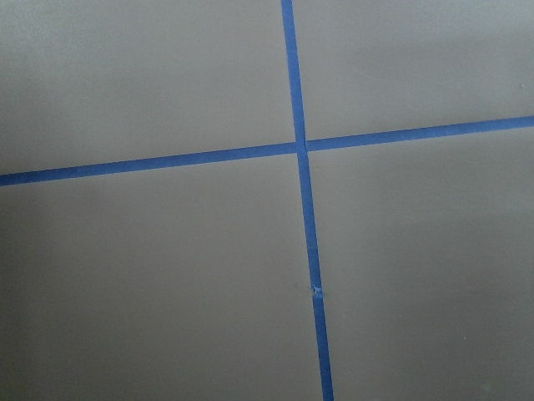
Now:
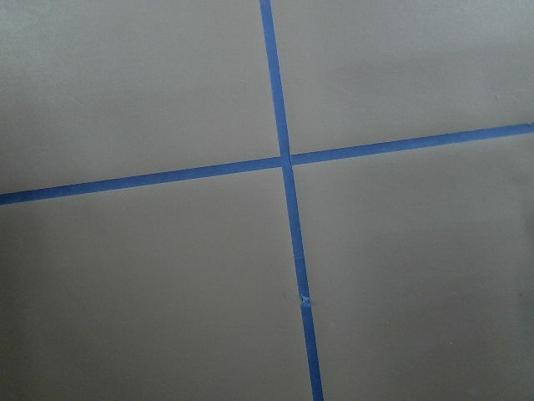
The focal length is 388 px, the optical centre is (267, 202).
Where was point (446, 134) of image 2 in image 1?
[468, 123]
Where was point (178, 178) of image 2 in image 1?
[188, 162]
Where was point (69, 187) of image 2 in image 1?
[76, 169]
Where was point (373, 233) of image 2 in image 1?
[389, 224]
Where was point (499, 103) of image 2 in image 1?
[523, 92]
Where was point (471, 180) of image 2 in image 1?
[492, 172]
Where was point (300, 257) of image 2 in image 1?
[313, 247]
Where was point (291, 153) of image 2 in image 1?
[307, 138]
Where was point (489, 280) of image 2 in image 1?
[506, 274]
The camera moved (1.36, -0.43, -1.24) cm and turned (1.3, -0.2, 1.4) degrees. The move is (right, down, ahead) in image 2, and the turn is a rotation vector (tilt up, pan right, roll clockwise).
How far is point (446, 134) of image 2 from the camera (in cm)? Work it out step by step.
Same point in image 1: (468, 123)
Lens distortion: small
With the camera's turn undone = (468, 123) rotated by (-1.3, 0.2, -1.4) degrees = (467, 127)
Disparity in x = 467 − 446 = 21 px
Pixels from centre = 467 − 267 = 200 px
Depth = (focal length × move right − pixels from centre × move ahead) ÷ disparity = (388 × 1.36 − 200 × (-1.24)) ÷ 21 = (527.68 − (-248)) ÷ 21 = 775.68 ÷ 21 = 36.9 cm
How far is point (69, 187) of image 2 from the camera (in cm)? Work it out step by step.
Same point in image 1: (76, 169)
Lens distortion: small
With the camera's turn undone = (76, 169) rotated by (-1.3, 0.2, -1.4) degrees = (77, 183)
Disparity in x = 77 − 69 = 8 px, too small to triangulate
Depth ≈ 36.9 cm
